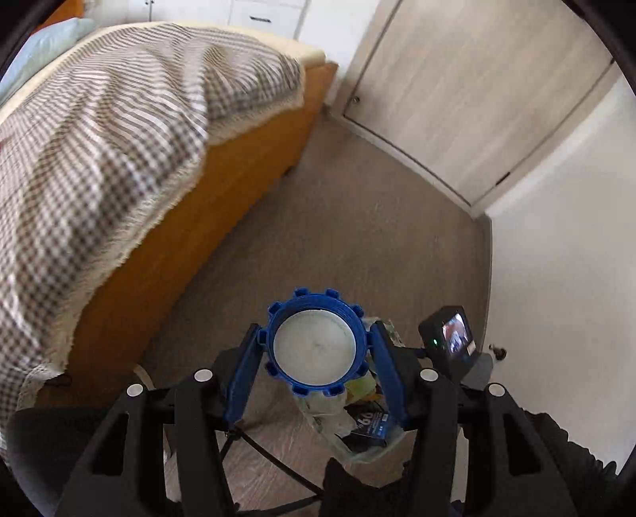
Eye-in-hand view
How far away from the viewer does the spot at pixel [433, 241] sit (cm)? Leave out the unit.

88.9

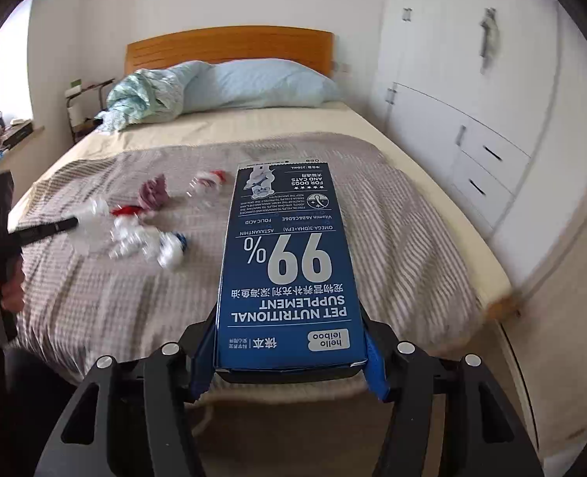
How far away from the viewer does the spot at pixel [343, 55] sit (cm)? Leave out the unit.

159.3

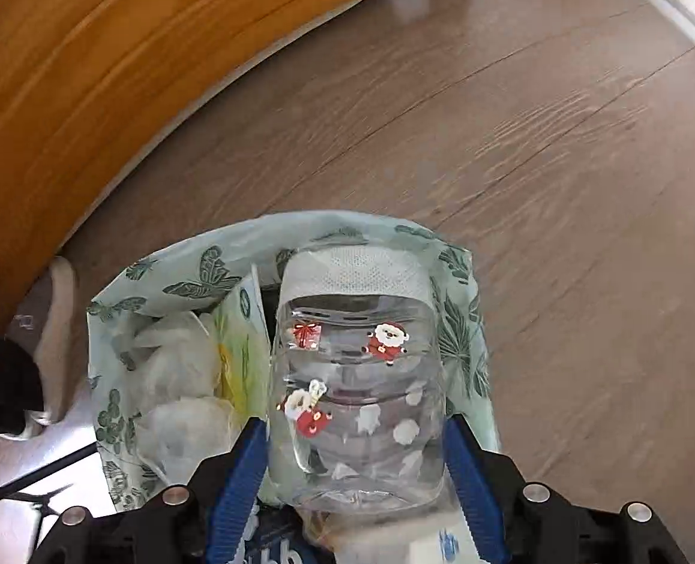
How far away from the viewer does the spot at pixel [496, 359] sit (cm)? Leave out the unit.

34.5

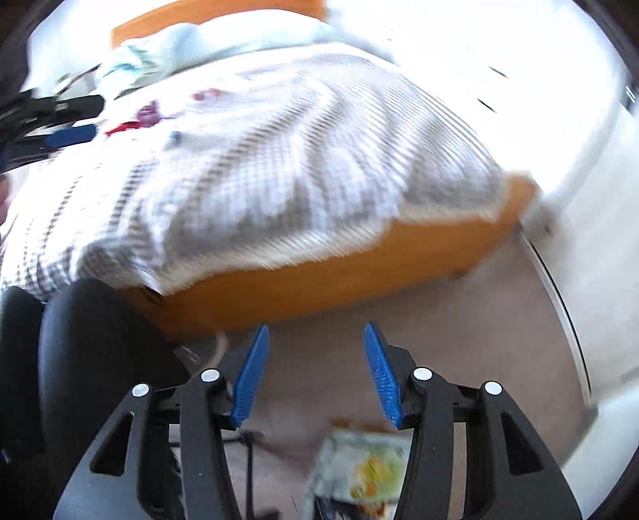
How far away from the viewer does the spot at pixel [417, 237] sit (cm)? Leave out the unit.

40.5

